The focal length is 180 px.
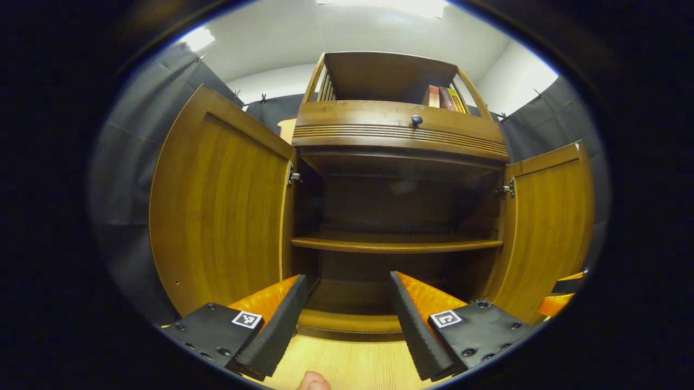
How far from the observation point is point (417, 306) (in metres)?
0.08

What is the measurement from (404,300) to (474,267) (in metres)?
0.55

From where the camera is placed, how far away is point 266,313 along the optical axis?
0.251 ft

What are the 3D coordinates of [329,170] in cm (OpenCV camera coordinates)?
(-6.1, -11.7, 63.1)

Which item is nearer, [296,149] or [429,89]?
[296,149]

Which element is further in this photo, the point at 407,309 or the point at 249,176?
the point at 249,176

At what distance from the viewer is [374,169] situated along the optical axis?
561 mm

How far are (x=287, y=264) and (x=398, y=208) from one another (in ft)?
1.61

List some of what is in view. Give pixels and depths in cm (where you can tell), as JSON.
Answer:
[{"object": "pale wood floor", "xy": [347, 362]}, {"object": "small dark knob", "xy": [416, 119], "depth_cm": 34.5}]

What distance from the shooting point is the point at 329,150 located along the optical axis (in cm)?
38.7

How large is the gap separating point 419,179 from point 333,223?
0.41 m

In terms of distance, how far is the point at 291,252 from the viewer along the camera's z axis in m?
0.39

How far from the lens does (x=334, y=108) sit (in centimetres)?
40.0

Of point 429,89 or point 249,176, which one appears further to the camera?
point 429,89

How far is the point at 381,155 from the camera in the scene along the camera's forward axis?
37.5cm

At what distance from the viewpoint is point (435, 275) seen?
26.55 inches

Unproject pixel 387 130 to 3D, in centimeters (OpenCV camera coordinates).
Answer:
(9.9, -18.0, 36.9)

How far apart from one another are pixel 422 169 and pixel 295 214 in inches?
15.77
